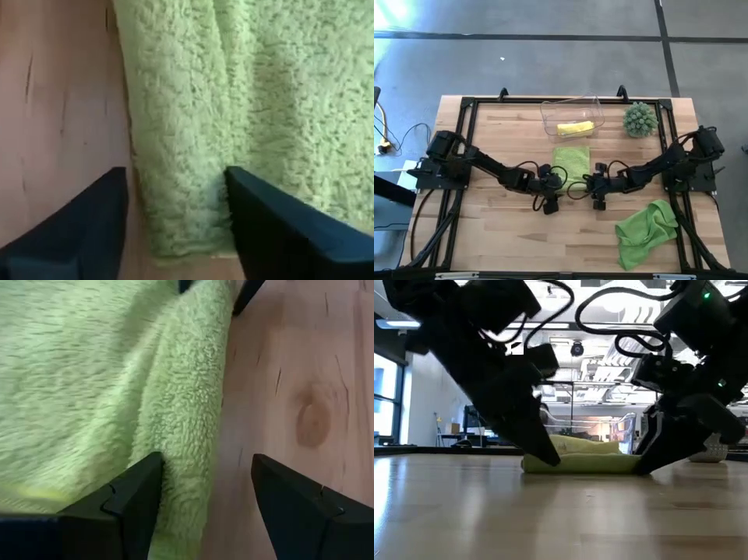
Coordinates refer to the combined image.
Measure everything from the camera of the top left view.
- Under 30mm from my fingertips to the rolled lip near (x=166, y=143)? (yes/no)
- Yes
